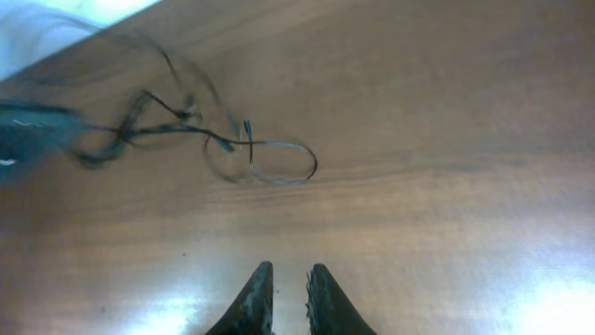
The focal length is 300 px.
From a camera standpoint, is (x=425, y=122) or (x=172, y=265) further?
(x=172, y=265)

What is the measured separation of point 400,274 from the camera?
41.6cm

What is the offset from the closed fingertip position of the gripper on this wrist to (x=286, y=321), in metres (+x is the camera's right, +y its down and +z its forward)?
(-0.013, 0.212, 0.384)

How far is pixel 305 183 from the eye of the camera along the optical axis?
472 millimetres

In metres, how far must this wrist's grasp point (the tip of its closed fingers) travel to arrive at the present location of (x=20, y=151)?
0.279

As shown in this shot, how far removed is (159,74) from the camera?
0.596m

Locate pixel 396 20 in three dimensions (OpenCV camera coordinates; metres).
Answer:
(0.144, -0.208, 0.426)

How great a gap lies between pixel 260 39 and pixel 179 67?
0.177 meters

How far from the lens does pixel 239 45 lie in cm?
52.6

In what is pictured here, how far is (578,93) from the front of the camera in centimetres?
34.6

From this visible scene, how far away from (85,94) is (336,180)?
61.2cm

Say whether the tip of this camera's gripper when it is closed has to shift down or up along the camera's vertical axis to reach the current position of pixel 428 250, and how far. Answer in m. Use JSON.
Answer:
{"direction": "down", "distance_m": 0.078}

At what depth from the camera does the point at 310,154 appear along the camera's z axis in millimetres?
470

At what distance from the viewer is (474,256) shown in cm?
38.2

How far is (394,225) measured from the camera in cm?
42.0

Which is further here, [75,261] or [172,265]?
[75,261]

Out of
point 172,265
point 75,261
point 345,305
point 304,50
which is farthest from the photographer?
point 75,261

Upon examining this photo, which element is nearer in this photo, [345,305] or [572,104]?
[345,305]

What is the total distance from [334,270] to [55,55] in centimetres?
82.1

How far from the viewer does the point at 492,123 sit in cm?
37.8

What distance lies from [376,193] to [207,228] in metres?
0.303

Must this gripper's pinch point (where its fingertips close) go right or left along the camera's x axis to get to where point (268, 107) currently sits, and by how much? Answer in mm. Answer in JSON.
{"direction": "left", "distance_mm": 44}

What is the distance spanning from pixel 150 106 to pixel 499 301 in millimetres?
659

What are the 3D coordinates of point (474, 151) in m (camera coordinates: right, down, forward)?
(0.231, -0.020, 0.385)

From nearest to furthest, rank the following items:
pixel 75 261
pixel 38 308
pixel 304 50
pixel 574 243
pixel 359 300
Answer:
pixel 574 243 → pixel 359 300 → pixel 304 50 → pixel 75 261 → pixel 38 308

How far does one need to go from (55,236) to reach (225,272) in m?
0.485

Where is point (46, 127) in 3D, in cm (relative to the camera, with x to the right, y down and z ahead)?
(-21.0, -3.3, 25.3)
